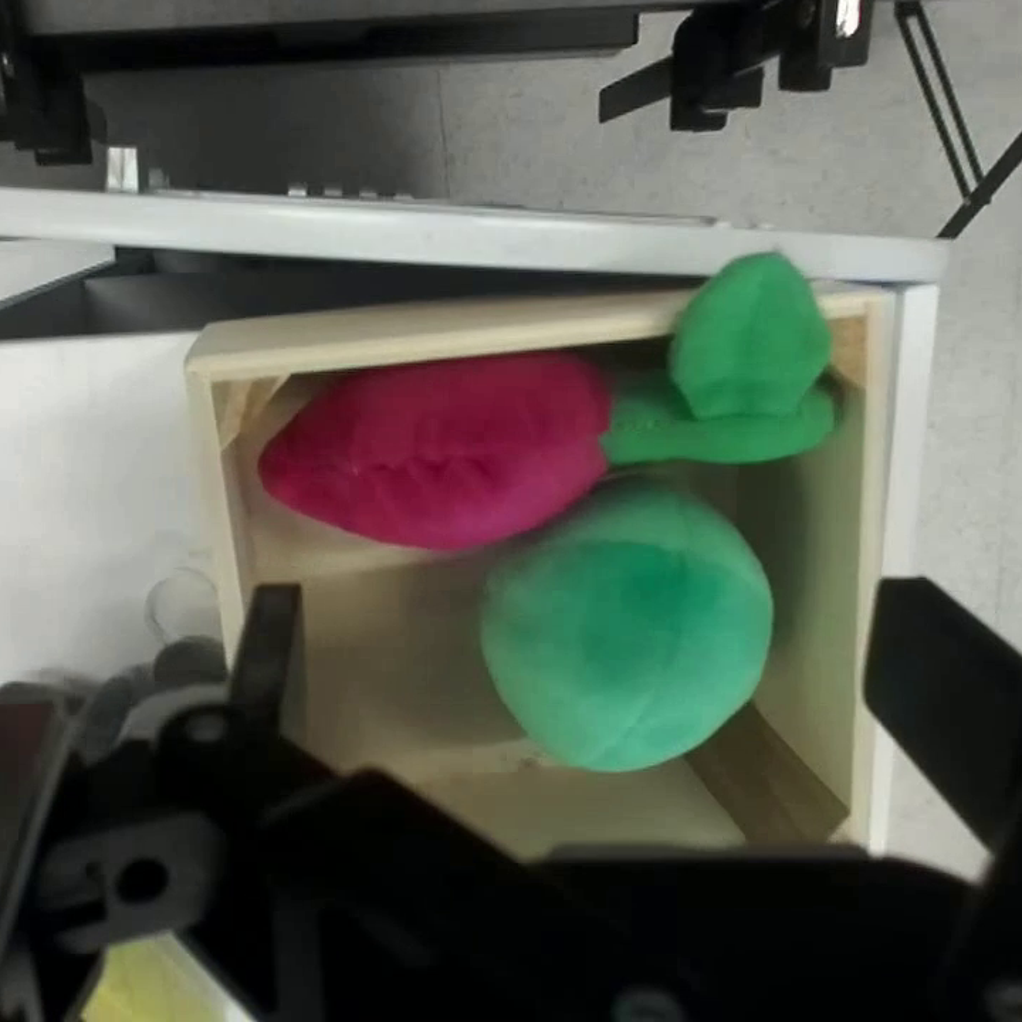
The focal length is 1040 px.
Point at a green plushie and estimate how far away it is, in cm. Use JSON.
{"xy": [628, 608], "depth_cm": 21.2}
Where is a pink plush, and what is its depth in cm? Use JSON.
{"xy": [439, 452], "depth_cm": 20.8}
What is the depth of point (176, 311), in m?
0.269
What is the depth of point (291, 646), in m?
0.136
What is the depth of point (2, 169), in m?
1.022
